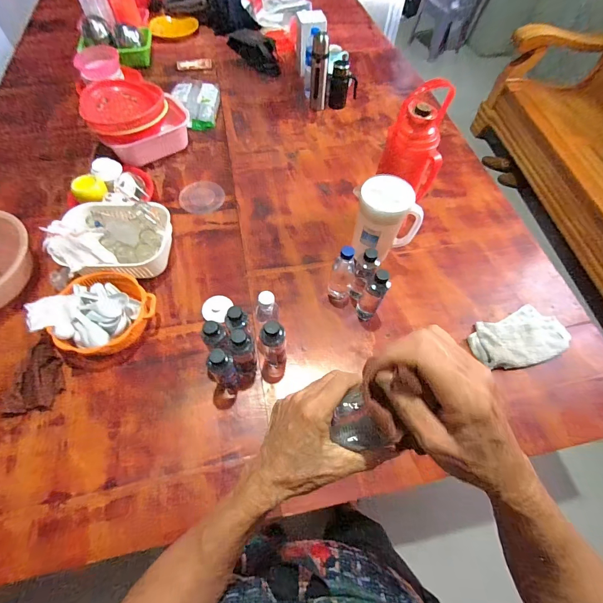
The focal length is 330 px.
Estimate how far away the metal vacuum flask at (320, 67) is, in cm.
123.8
